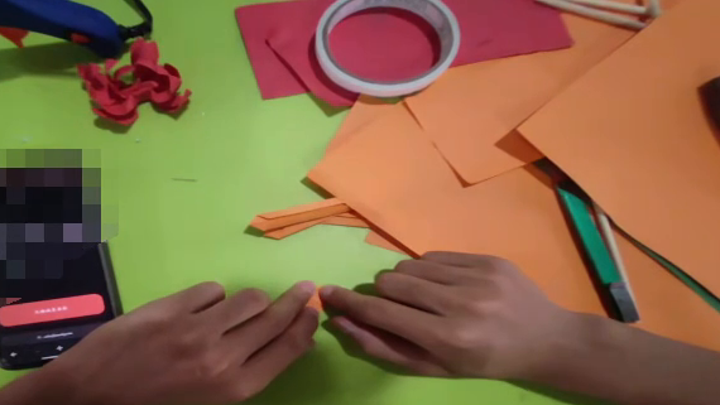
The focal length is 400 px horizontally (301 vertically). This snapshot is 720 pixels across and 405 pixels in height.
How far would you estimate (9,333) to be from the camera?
0.190 metres

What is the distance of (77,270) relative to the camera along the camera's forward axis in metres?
0.209

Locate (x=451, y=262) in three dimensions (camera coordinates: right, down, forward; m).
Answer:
(0.049, 0.046, 0.233)

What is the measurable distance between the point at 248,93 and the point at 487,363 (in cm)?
25.8

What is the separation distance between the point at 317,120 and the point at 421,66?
0.084 m

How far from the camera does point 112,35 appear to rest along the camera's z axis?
262 millimetres

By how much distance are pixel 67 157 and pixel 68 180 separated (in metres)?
0.019

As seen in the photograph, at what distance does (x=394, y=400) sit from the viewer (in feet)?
0.749

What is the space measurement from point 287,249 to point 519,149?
173 millimetres

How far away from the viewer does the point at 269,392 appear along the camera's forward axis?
21.3 cm

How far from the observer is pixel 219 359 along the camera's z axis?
0.503 ft

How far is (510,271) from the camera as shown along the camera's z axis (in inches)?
8.73

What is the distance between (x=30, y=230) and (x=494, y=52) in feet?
1.101

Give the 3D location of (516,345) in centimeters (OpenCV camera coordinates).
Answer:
(7.6, 9.4, 19.8)

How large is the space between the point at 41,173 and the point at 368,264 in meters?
0.219

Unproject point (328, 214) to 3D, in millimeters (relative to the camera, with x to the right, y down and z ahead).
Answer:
(-21, 12, 258)

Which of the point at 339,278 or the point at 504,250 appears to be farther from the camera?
the point at 504,250

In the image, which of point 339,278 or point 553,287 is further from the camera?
point 553,287

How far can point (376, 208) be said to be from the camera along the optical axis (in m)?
0.266

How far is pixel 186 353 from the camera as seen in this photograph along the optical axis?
150 millimetres
